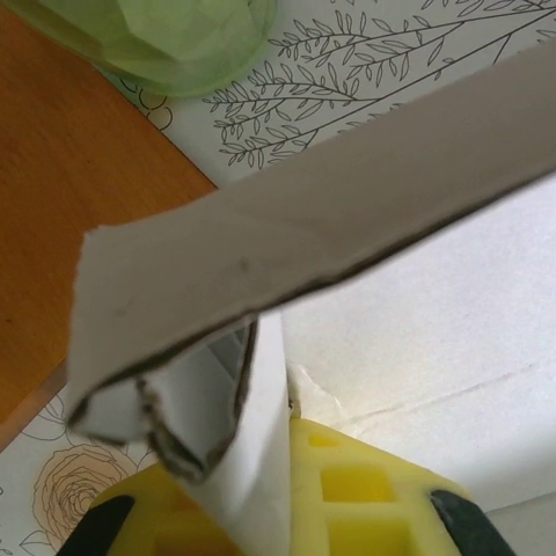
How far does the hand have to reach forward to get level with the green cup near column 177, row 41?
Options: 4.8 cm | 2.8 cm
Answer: 4.8 cm
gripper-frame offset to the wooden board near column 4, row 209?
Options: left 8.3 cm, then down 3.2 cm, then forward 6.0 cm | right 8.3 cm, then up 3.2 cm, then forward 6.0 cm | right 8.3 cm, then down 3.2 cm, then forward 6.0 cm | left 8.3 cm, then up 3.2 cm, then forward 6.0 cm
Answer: left 8.3 cm, then up 3.2 cm, then forward 6.0 cm
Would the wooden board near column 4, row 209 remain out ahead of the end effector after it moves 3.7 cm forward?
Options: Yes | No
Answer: Yes
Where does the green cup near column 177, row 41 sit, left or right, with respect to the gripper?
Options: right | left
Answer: left
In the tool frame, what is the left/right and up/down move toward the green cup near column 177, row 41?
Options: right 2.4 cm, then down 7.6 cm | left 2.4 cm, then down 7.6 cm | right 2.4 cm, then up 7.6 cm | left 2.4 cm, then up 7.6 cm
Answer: left 2.4 cm, then up 7.6 cm
